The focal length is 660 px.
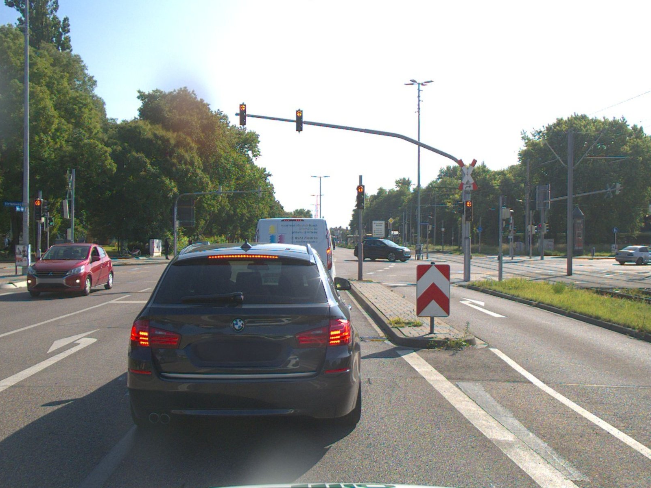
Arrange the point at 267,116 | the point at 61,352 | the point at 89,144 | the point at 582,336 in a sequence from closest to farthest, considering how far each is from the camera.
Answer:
the point at 61,352 < the point at 582,336 < the point at 267,116 < the point at 89,144

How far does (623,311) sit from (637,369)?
621 cm

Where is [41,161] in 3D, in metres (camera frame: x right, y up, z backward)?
(-23.04, 6.40, -52.67)

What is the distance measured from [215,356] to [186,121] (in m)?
59.8

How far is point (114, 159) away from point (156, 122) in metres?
10.6

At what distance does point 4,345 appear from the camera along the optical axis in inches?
379

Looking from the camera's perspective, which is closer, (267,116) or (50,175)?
(267,116)

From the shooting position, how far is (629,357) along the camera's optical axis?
9.20 metres

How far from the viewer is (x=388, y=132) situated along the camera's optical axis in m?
27.1

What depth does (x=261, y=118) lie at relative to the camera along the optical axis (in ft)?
88.1

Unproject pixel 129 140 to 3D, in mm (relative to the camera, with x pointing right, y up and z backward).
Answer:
(-17201, 8697, -57354)

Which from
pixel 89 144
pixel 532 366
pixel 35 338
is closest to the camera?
pixel 532 366

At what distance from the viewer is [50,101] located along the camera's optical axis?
49.8m

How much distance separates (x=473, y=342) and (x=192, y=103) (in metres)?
61.2

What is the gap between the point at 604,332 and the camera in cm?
1154

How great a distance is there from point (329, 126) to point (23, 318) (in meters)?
16.2

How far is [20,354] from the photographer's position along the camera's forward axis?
9034mm

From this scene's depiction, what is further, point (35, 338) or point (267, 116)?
point (267, 116)

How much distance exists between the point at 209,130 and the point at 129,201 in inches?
498

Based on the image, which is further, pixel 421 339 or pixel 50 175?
pixel 50 175

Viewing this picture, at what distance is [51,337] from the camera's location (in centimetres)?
1046

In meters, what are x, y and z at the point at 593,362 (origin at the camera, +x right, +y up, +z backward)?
(3.50, -1.47, -8.69)

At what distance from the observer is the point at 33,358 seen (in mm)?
8659
